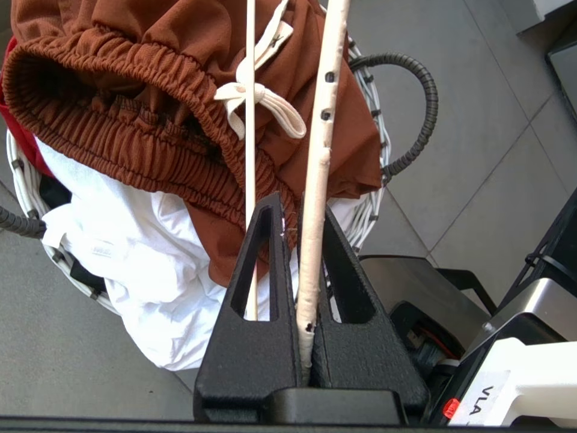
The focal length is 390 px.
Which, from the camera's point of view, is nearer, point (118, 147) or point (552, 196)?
point (118, 147)

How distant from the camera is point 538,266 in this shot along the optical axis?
0.489 meters

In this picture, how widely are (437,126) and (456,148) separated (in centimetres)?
8.6

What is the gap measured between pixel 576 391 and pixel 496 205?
918 millimetres

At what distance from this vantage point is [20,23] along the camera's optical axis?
0.757ft

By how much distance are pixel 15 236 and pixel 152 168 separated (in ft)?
1.517

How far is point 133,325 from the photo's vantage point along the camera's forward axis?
0.302m

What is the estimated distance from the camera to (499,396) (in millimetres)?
378

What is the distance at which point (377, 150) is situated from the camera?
38.0cm

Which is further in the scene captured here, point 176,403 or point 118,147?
point 176,403

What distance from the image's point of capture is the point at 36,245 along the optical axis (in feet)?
1.861

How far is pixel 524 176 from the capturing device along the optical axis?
1.222 m

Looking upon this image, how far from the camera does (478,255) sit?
1088 millimetres

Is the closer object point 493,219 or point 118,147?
point 118,147

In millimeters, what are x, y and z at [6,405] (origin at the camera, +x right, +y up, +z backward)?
(-409, -274, -530)

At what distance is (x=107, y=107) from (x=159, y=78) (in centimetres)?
5.1

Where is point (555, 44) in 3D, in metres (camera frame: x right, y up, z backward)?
(0.839, 0.543, -1.319)

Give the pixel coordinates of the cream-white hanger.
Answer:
[321, 157]
